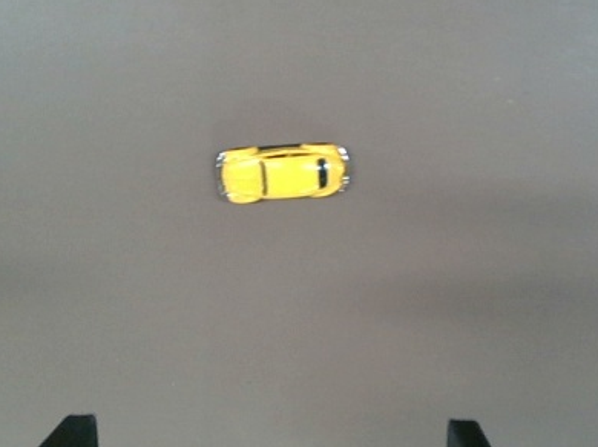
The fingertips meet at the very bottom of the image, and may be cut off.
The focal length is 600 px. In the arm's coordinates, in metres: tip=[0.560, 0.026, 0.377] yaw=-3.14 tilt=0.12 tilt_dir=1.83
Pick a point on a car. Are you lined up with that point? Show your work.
Car: at (282, 175)
Going straight down, the gripper lands at: (287, 192)
Gap right in the image ≈ -0.003 m
Gap up in the image ≈ 0.016 m
Image right, in the arm's axes = (cos(yaw), sin(yaw)) = (cos(-3.14), sin(-3.14)) = (-1.000, -0.002)
Image up, in the arm's axes = (-sin(yaw), cos(yaw)) = (0.002, -1.000)
Move = gap right · image right + gap up · image up = -0.003 · (-1.000, -0.002) + 0.016 · (0.002, -1.000) = (0.003, -0.016) m
Target = tip + move = (0.560, 0.026) + (0.003, -0.016) = (0.563, 0.010) m
Distance to move = √(0.003² + (-0.016)²) = 0.016 m
Lined up (within 0.02 m)? 0.016 < 0.02, so yes
